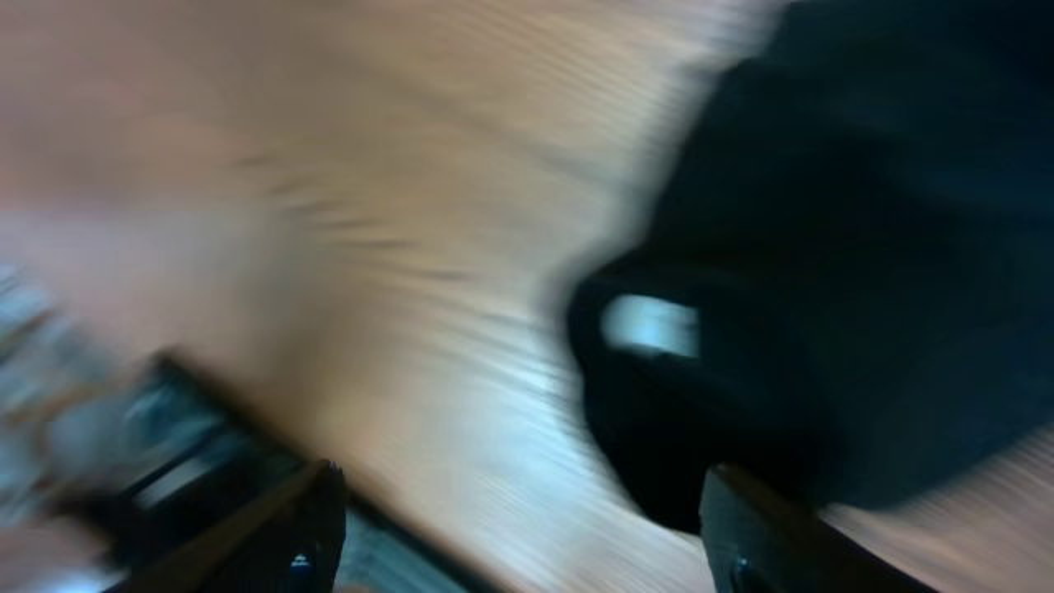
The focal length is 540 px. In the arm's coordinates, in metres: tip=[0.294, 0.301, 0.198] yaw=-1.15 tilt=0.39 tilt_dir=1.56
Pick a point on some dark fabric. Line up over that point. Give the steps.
Dark fabric: pixel (847, 238)
Where the gripper would land: (662, 264)
Error right in the picture ≈ 0.082 m
Error up in the picture ≈ 0.019 m
Picture right, in the arm's axes = (cos(yaw), sin(yaw)) = (cos(-1.15), sin(-1.15)) = (0.408, -0.913)
Picture up, in the arm's axes = (-sin(yaw), cos(yaw)) = (0.913, 0.408)
Move = error right · picture right + error up · picture up = 0.082 · (0.408, -0.913) + 0.019 · (0.913, 0.408) = (0.051, -0.067) m
Target = tip + move = (0.294, 0.301) + (0.051, -0.067) = (0.345, 0.234) m
Length of the move = √(0.051² + (-0.067)²) = 0.084 m
Already lined up (within 0.02 m)? 0.084 ≥ 0.02, so no
